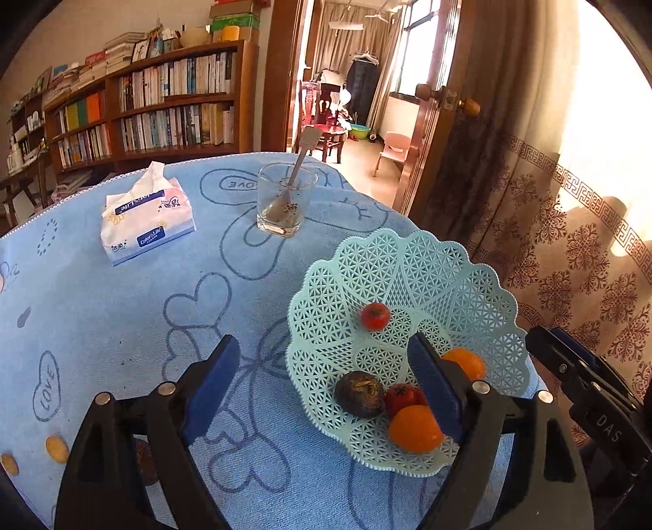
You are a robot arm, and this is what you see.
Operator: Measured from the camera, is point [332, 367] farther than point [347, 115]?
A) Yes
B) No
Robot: B) No
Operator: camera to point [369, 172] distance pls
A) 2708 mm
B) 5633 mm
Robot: A) 2708 mm
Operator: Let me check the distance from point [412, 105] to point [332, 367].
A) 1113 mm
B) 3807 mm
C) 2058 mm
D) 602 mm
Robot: B) 3807 mm
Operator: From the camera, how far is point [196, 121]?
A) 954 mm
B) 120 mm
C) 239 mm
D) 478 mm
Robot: A) 954 mm
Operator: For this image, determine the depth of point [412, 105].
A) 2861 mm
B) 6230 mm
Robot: A) 2861 mm
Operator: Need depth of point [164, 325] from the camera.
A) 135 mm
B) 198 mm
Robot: B) 198 mm
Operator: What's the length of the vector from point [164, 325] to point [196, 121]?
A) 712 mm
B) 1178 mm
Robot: B) 1178 mm
